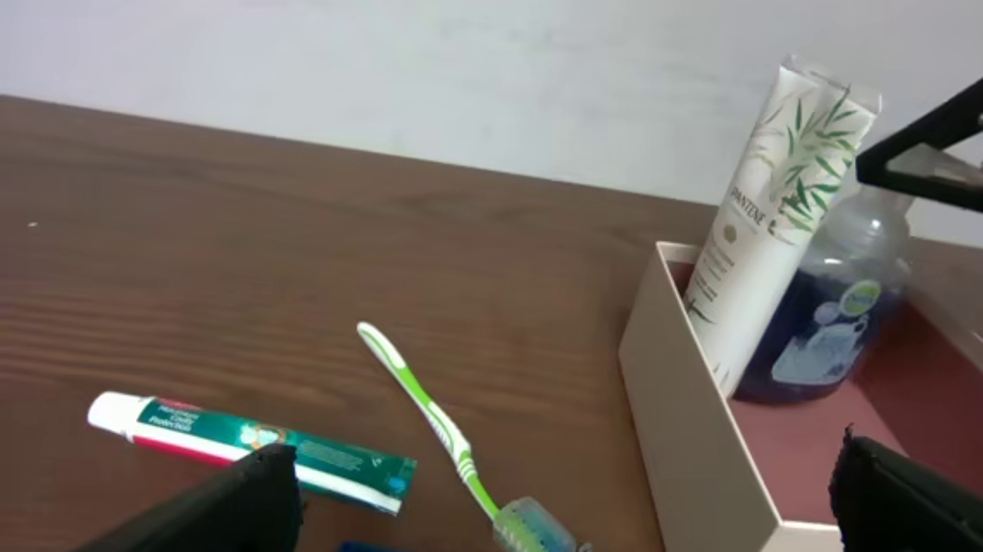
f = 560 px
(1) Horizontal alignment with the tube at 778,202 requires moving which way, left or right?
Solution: right
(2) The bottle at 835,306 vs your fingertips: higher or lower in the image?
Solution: higher
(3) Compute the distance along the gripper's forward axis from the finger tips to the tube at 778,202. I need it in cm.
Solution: 18.0
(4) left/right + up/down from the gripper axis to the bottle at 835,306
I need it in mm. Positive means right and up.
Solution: [160, -85]
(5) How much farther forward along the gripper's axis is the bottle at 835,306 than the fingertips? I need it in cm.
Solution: 20.7
